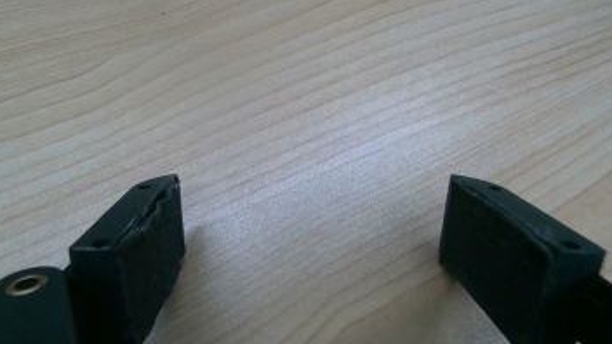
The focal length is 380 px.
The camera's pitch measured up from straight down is 30 degrees.
